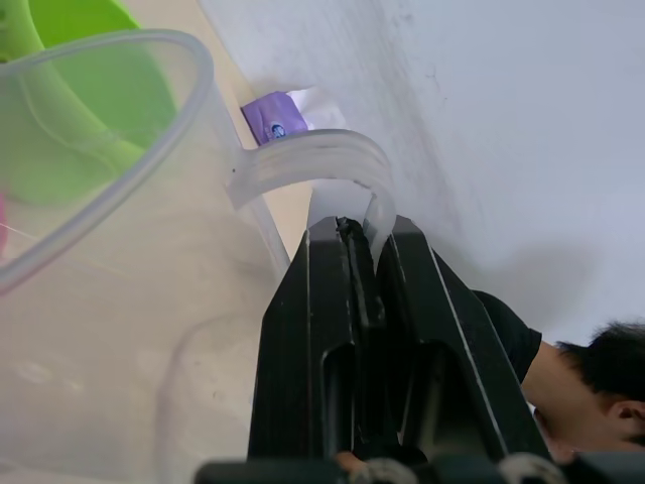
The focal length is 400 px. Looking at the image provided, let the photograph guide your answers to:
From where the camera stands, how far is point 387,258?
0.068m

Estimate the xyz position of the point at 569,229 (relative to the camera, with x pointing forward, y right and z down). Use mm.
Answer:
(790, 497, -19)

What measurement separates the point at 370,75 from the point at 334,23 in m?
0.108

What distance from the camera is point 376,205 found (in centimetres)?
7.1

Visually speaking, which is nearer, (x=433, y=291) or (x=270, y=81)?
(x=433, y=291)

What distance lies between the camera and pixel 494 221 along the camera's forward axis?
2.660ft

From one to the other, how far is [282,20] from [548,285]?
763 millimetres

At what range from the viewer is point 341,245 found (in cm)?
7.0

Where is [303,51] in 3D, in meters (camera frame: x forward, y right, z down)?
(0.687, -0.034, -0.326)

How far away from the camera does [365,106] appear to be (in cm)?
75.0

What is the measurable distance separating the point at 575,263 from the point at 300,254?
3.048ft

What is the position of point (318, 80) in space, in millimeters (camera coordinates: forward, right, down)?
(717, -8, -289)

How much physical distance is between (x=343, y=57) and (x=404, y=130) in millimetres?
176

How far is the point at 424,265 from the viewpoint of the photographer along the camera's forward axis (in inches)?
2.57

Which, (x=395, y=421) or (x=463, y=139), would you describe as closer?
(x=395, y=421)

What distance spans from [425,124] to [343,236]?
0.702 m

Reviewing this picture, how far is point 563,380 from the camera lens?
0.808 metres

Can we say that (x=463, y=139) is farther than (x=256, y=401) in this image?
Yes

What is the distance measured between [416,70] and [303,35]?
20.1 centimetres

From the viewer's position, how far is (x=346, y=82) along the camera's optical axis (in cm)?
72.2

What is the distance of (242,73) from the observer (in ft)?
2.319
